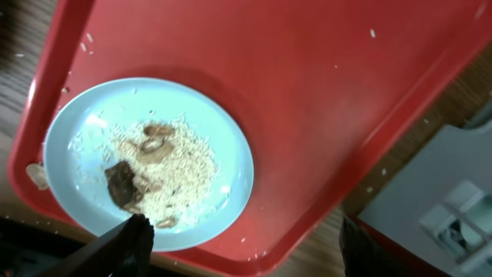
1. Relative to the claw's center line in the wrist camera, how far up or down is the larger light blue plate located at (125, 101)?
0.8 centimetres up.
2. how far the red serving tray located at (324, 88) from gripper fingers
(1) 4.1 centimetres
(2) 8.4 centimetres
(3) 17.5 centimetres
(3)
3. Which way is the larger light blue plate, left or right of the gripper jaws?
(1) right
(2) left
(2)
4. Looking down the gripper's axis, how far ahead of the tips is the larger light blue plate?
(1) 13.3 centimetres
(2) 6.1 centimetres
(1)
